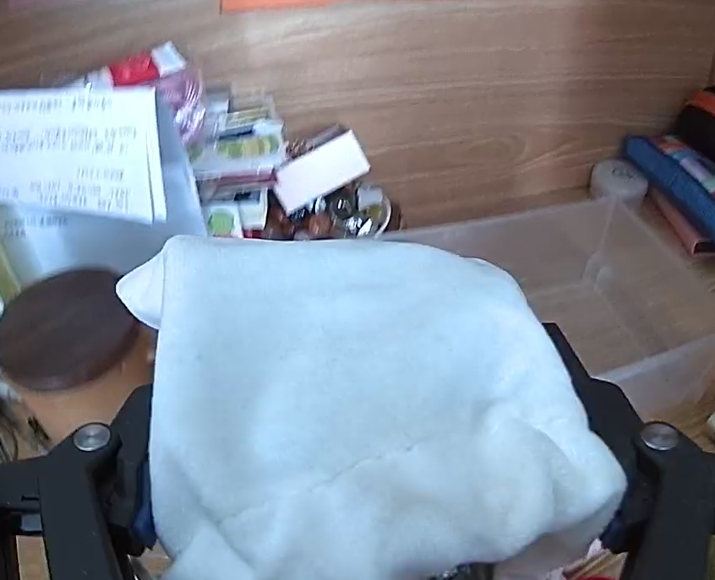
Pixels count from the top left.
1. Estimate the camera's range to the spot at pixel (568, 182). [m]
0.527
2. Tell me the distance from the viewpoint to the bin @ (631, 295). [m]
0.376
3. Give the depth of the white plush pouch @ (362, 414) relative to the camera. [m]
0.081
